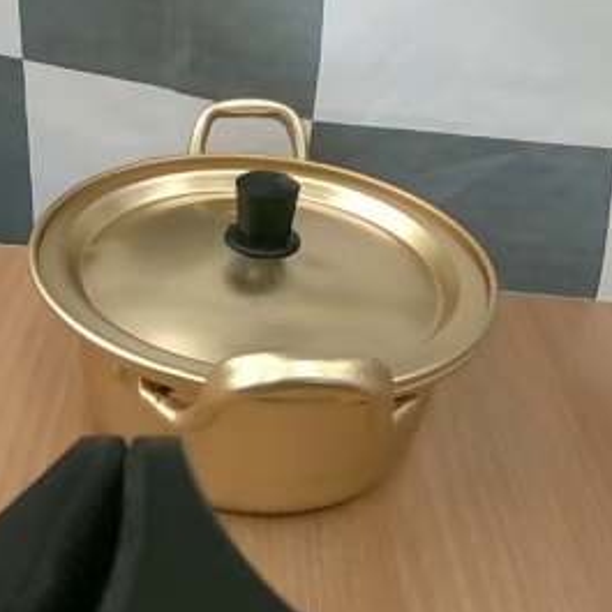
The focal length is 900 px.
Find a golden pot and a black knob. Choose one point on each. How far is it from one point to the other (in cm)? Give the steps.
Golden pot: pixel (178, 269), depth ≈ 32.0 cm
Black knob: pixel (266, 234), depth ≈ 32.4 cm
Difference in the image plane ≈ 3.4 cm
Depth difference = 32.4 − 32.0 = 0.4 cm
Distance = √(difference in the image plane² + depth difference²) = √(3.4² + 0.4²) = 3.4 cm
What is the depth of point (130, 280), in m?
0.316
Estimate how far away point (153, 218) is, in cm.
36.3
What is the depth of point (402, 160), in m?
0.448
